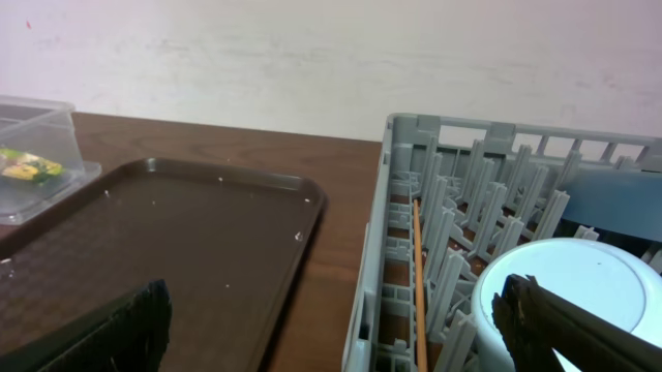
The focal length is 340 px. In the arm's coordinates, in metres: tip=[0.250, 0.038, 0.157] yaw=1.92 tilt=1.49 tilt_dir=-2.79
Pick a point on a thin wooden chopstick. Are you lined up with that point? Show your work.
Thin wooden chopstick: at (421, 346)
Going straight down, the gripper lands: below the image
Offset right in the image ~ 0.069 m
Offset up in the image ~ 0.091 m
Image right, in the arm's axes = (cos(yaw), sin(yaw)) = (cos(1.92), sin(1.92)) = (-0.342, 0.940)
Image up, in the arm's axes = (-sin(yaw), cos(yaw)) = (-0.940, -0.342)
Move = offset right * image right + offset up * image up = 0.069 * (-0.342, 0.940) + 0.091 * (-0.940, -0.342) = (-0.109, 0.034) m
Goal = tip + move = (0.250, 0.038) + (-0.109, 0.034) = (0.141, 0.072) m
Length of the move = sqrt((-0.109)**2 + 0.034**2) = 0.114 m
Lined up (within 0.02 m)? 0.114 >= 0.02, so no
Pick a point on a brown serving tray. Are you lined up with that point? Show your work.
Brown serving tray: at (201, 225)
Going straight down, the gripper lands: below the image
Offset right in the image ~ -0.148 m
Offset up in the image ~ 0.251 m
Image right, in the arm's axes = (cos(yaw), sin(yaw)) = (cos(1.92), sin(1.92)) = (-0.342, 0.940)
Image up, in the arm's axes = (-sin(yaw), cos(yaw)) = (-0.940, -0.342)
Move = offset right * image right + offset up * image up = -0.148 * (-0.342, 0.940) + 0.251 * (-0.940, -0.342) = (-0.185, -0.225) m
Goal = tip + move = (0.250, 0.038) + (-0.185, -0.225) = (0.065, -0.187) m
Length of the move = sqrt((-0.185)**2 + (-0.225)**2) = 0.291 m
Lined up (within 0.02 m)? 0.291 >= 0.02, so no
